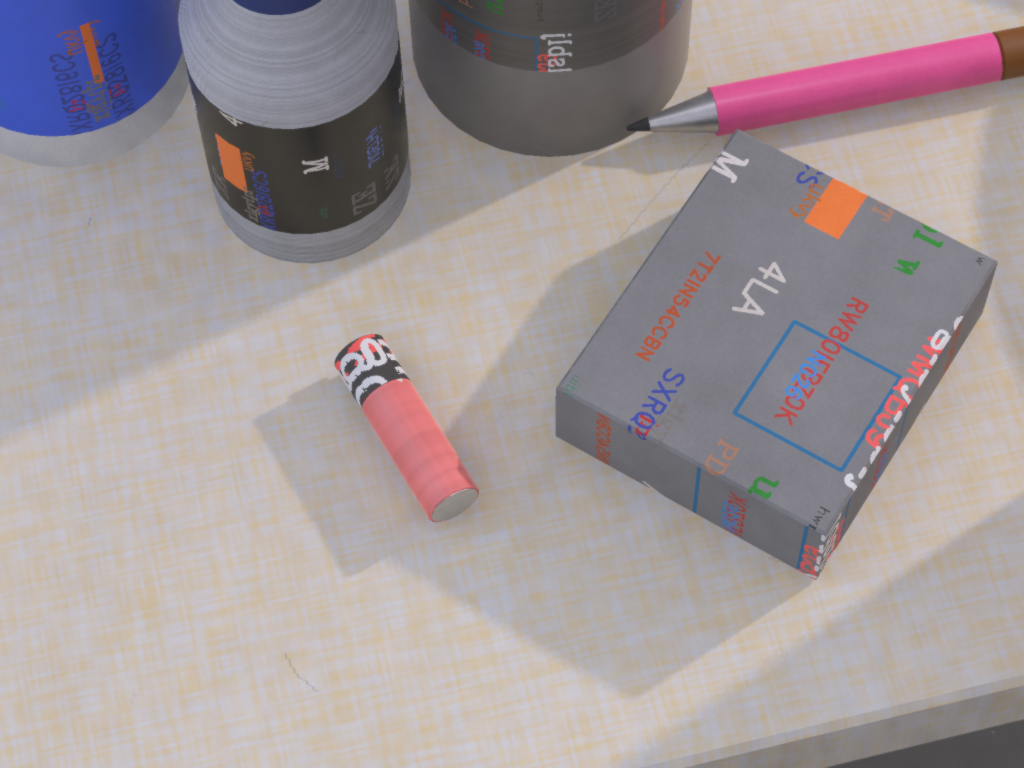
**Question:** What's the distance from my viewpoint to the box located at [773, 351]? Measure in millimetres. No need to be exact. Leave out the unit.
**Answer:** 643

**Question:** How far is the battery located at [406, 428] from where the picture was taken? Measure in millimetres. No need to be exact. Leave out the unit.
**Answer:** 650

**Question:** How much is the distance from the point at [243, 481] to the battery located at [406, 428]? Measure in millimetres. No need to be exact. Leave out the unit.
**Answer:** 44

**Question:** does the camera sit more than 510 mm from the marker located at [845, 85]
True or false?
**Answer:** true

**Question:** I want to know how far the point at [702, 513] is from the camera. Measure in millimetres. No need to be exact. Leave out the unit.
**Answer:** 650

